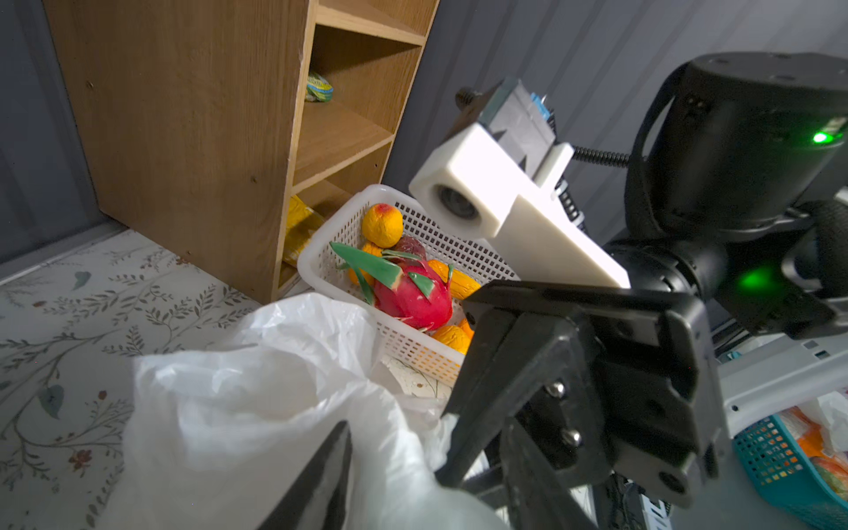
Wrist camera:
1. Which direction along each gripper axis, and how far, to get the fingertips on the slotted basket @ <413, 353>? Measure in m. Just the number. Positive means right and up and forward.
[-0.010, -0.179, 0.234]
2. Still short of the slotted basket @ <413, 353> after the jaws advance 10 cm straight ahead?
Yes.
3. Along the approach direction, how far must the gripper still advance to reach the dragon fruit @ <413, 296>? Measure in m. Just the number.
0.278
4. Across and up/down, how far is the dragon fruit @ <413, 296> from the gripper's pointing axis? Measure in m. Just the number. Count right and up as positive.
[-0.010, -0.126]
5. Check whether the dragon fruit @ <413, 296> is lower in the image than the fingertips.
No.
